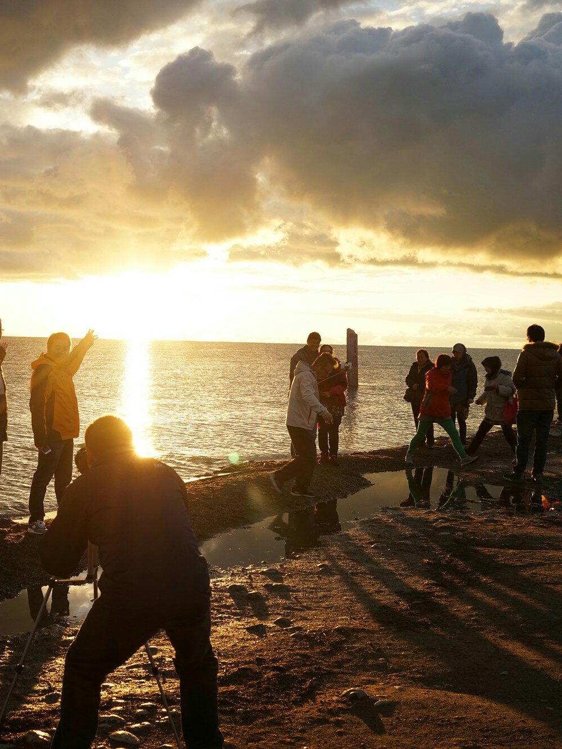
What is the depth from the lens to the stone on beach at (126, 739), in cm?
396.5
